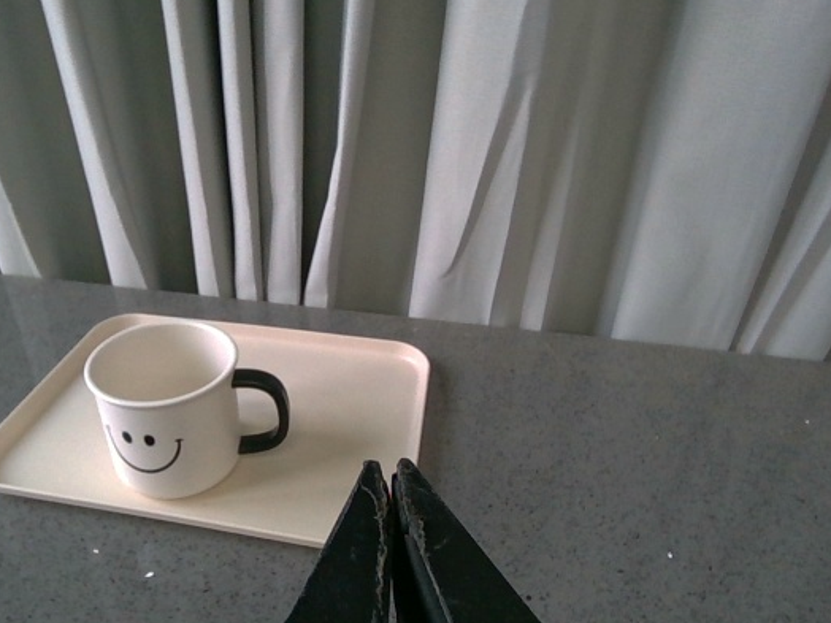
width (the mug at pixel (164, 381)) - 4.2 inches
